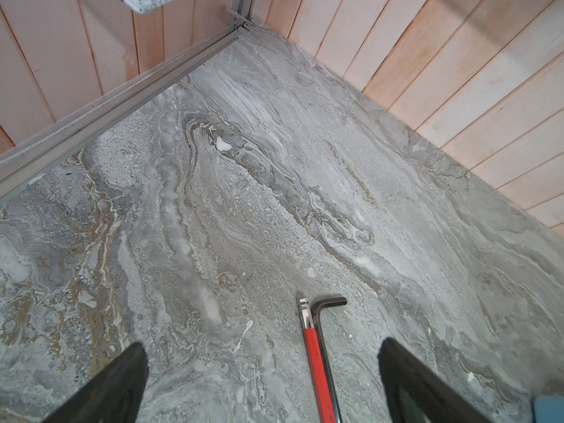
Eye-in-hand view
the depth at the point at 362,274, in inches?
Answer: Roughly 11.6 in.
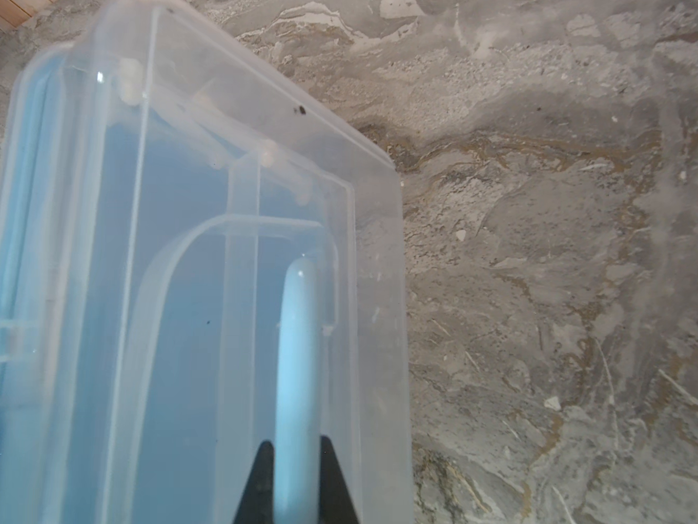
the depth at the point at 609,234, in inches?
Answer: Roughly 7.6 in.
